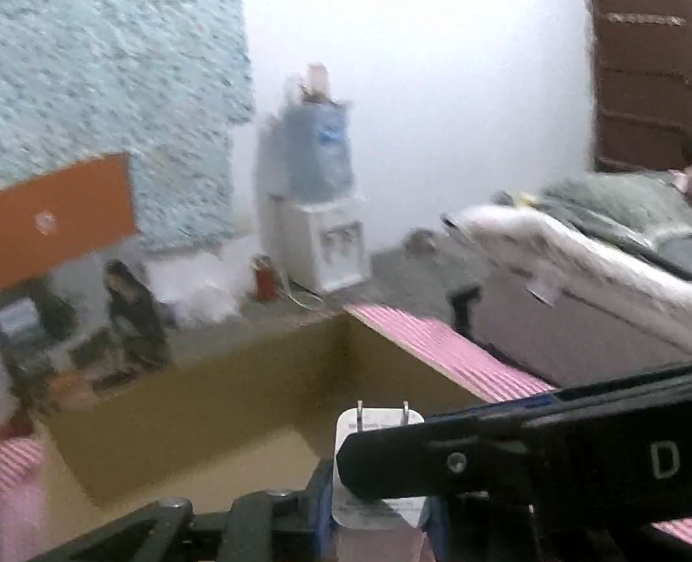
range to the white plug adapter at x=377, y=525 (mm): 108
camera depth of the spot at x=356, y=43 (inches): 80.3
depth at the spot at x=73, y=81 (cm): 151.4
